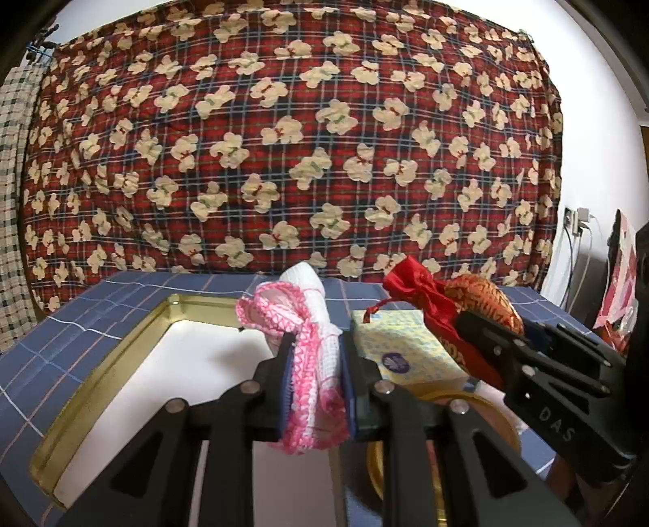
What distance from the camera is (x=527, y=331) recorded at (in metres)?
0.114

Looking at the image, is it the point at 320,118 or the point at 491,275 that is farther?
the point at 491,275

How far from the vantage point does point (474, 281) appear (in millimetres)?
138

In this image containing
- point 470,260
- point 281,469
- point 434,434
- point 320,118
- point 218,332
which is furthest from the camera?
point 470,260

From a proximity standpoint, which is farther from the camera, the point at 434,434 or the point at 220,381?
the point at 220,381

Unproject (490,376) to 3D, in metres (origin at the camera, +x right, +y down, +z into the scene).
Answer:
(0.095, 0.055, 0.104)

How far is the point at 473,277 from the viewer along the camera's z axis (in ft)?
0.468

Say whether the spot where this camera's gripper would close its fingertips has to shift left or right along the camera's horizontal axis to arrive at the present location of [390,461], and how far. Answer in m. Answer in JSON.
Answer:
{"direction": "right", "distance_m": 0.019}

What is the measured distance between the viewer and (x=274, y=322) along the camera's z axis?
122 mm

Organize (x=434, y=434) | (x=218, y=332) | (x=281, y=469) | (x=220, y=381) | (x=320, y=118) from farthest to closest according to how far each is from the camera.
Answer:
(x=320, y=118) → (x=218, y=332) → (x=220, y=381) → (x=281, y=469) → (x=434, y=434)

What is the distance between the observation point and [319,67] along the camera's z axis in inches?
14.12

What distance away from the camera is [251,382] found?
0.256ft

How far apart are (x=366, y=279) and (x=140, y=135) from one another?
0.591 m

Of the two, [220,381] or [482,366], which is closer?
[482,366]

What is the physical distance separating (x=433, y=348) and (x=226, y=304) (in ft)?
0.775

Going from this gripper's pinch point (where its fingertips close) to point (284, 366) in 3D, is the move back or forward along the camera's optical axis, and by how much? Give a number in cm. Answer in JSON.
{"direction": "back", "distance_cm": 4.2}

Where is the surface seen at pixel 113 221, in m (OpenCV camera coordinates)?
(-0.490, -0.135, 0.434)

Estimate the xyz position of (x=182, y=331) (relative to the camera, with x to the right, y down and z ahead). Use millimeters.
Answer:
(-169, 68, 272)

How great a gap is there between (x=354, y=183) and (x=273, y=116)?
199 millimetres

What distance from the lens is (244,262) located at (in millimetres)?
488

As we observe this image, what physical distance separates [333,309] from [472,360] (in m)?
0.288

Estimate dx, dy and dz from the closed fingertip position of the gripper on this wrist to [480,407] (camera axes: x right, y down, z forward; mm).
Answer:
(129, 68, 14)

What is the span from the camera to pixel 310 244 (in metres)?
0.485

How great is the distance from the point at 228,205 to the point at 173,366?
31.8cm

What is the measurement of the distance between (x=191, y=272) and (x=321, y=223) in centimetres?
30.0

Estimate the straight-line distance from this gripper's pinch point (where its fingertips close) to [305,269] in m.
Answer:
0.046

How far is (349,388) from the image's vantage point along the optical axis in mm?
82
